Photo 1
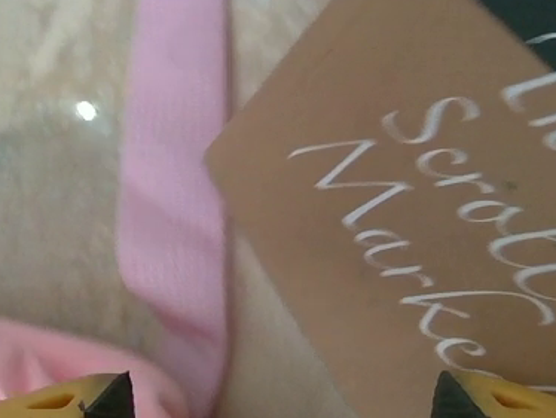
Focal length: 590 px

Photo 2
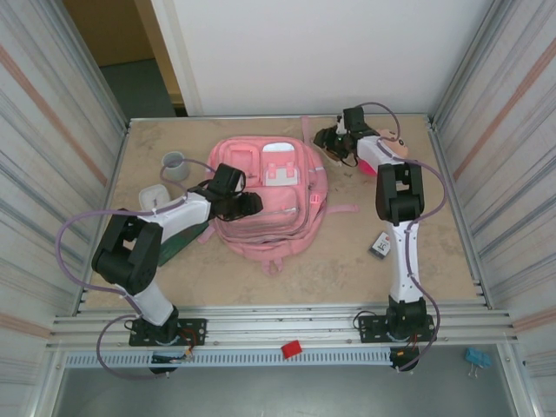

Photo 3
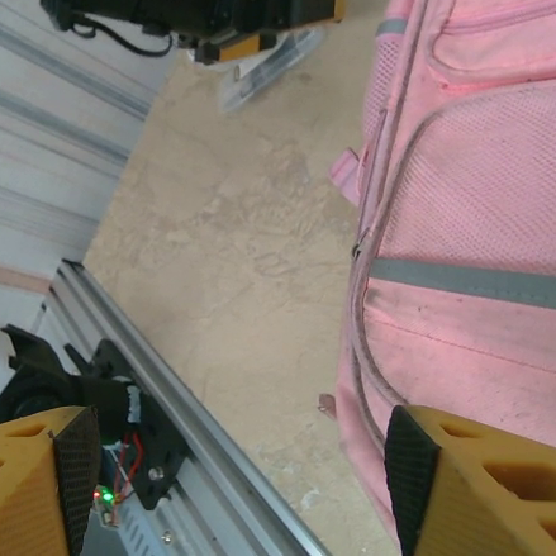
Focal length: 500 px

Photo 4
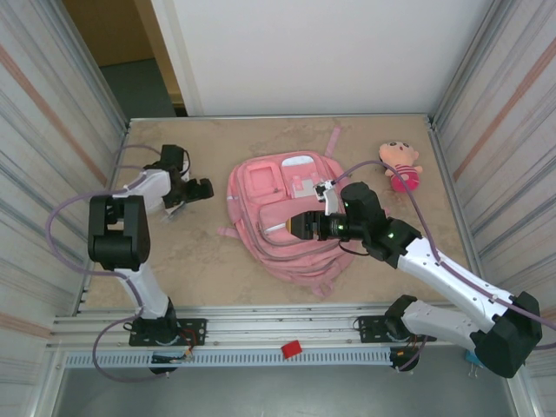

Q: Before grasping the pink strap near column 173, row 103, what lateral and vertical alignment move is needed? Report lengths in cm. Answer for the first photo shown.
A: 3.1 cm left; 2.1 cm up
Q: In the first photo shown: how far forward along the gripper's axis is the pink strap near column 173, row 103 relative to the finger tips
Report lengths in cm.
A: around 8.5 cm
